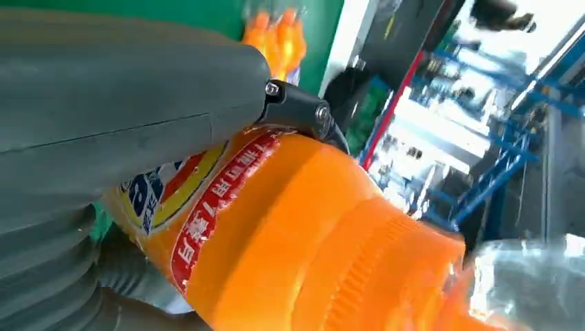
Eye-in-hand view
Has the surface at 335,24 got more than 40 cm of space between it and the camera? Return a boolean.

True

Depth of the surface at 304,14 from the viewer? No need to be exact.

Close to 23 in.

